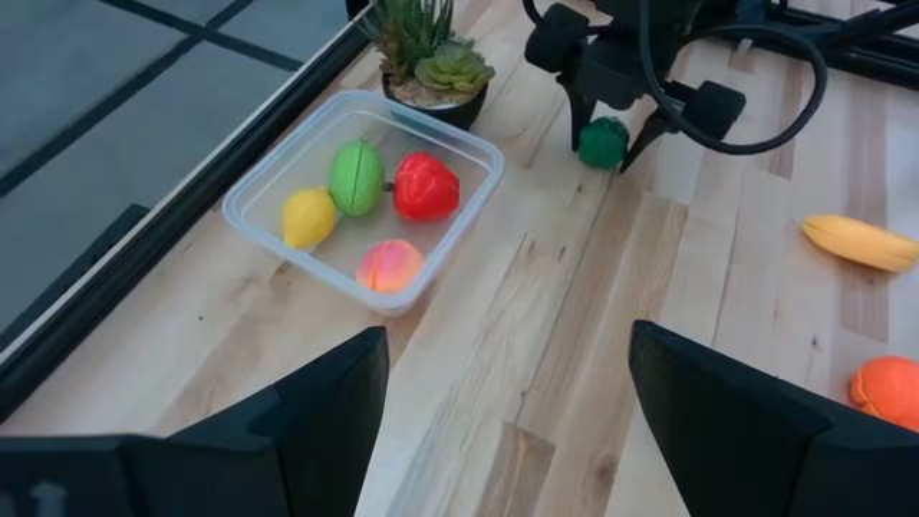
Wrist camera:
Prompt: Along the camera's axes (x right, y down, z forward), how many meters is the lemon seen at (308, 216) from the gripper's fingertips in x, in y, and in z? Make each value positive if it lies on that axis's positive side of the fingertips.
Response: [-0.137, -0.058, 0.270]

